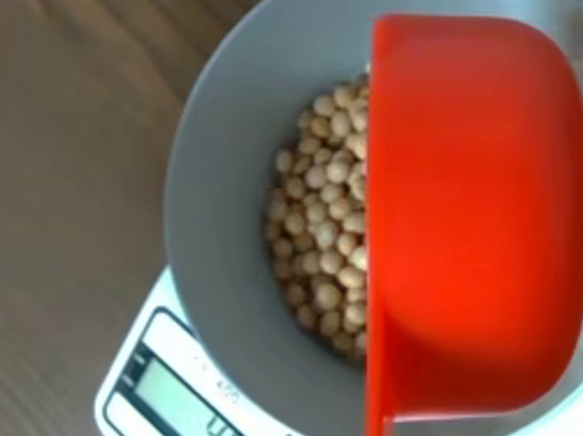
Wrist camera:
Prompt: How far into the scene is point (402,323), counting from the camera, in inches? Round it. Format: JSON
Response: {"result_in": 3}

Prompt: For point (296,40) and the red scoop seen at (481,221), whose distance to the camera is larger? Format: JSON
Response: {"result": "point (296,40)"}

Prompt: Depth estimate for point (447,240), please. In inches, please. Round it. Format: JSON
Response: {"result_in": 3}

Prompt: depth check: point (180,386) beyond point (77,61)? Format: JSON
Response: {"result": false}

Prompt: please estimate depth for point (579,355)
In inches, please. Round it. Format: JSON
Response: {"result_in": 6}

